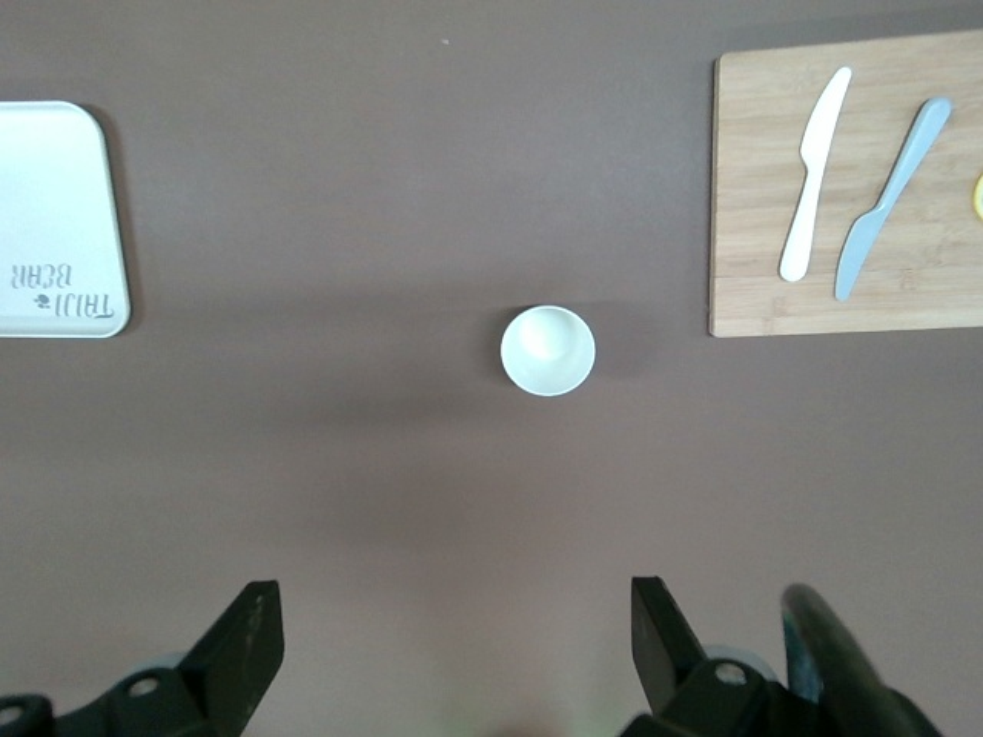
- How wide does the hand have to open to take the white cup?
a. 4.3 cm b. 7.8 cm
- b.
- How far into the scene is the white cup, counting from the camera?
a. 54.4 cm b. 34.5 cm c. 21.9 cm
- a.
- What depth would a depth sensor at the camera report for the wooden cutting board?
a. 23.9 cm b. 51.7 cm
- b.
